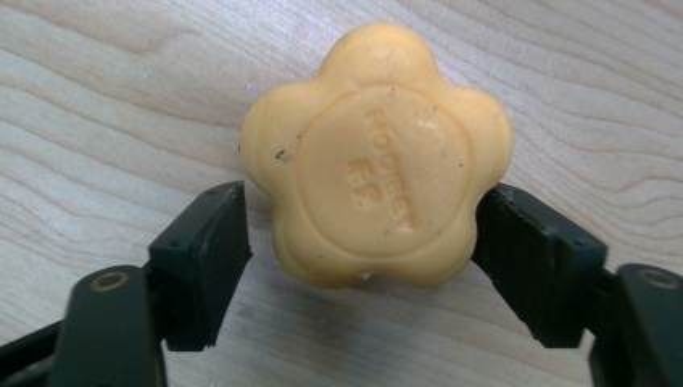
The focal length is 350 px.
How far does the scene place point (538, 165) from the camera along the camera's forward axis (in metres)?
0.113

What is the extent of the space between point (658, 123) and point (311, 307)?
12.7 cm

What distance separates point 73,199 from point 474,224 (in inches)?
4.61

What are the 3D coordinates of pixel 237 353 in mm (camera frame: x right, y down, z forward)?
(-35, 55, 119)

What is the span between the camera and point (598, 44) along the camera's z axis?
0.107 m

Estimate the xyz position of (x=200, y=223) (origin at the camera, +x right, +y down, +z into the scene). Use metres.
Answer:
(-0.028, 0.006, 0.069)

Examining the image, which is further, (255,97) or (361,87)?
(255,97)

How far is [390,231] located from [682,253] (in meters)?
0.119

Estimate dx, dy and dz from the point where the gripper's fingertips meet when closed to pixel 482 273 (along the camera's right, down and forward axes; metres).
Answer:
(0.039, 0.020, 0.005)

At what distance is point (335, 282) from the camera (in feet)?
0.248

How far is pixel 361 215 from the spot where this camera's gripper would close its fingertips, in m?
0.044

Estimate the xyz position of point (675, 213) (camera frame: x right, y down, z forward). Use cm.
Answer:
(11.3, 0.7, 11.7)

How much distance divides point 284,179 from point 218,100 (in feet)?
0.167

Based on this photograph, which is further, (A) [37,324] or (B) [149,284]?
(A) [37,324]

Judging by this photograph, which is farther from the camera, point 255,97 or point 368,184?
point 255,97

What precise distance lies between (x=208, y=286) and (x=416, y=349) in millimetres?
84

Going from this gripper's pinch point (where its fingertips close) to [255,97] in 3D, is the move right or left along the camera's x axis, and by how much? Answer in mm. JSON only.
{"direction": "left", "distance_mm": 34}

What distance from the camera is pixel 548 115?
110 mm

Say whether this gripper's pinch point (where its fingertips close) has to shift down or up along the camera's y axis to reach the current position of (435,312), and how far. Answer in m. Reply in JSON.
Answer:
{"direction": "down", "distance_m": 0.034}

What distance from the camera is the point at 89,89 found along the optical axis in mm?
103

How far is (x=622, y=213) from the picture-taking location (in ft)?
0.382

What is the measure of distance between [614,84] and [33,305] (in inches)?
7.87

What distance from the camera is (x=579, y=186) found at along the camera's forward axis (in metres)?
0.114

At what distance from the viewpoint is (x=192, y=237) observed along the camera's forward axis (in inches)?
2.54

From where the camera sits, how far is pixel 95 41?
10.1 centimetres
